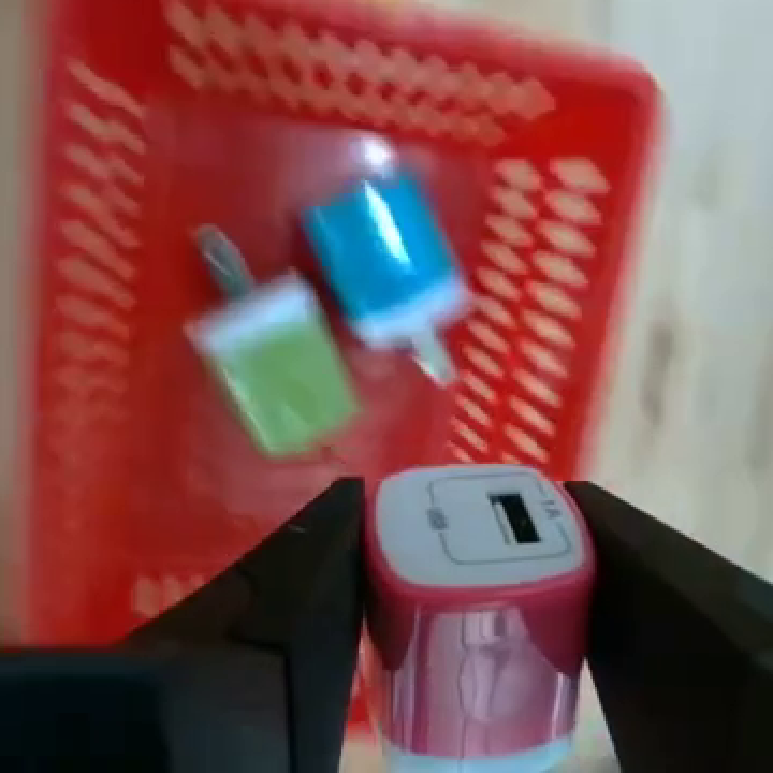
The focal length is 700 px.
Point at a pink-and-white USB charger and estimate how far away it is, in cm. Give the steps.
Position in the image: (479, 613)
Edges: (368, 618), (587, 618)
Span in pixels = 587 - 368 = 219 px
True span ~ 2.7 cm
Distance from the camera = focal length * true span / span in pixels = 700 * 2.7 / 219 = 8.6 cm
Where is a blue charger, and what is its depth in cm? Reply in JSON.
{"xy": [383, 258], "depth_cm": 15.8}
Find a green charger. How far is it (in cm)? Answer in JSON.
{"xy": [275, 366], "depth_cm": 15.7}
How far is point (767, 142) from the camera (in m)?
0.210
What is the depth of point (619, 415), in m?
0.222
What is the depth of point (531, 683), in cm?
8.6
